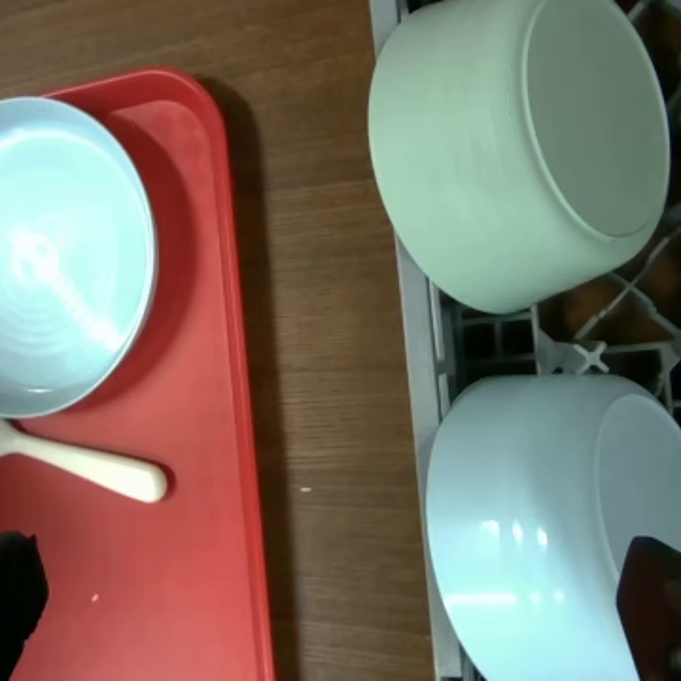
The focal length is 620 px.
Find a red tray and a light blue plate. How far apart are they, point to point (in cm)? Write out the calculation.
Red tray: pixel (156, 611), depth ≈ 35.0 cm
Light blue plate: pixel (25, 248), depth ≈ 37.1 cm
Difference in the image plane ≈ 22.8 cm
Depth difference = 37.1 - 35.0 = 2.1 cm
Total distance = sqrt(difference in the image plane^2 + depth difference^2) = sqrt(22.8^2 + 2.1^2) = 22.9 cm
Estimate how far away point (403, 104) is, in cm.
19.1
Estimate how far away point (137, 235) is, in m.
0.347
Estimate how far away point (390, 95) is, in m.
0.195
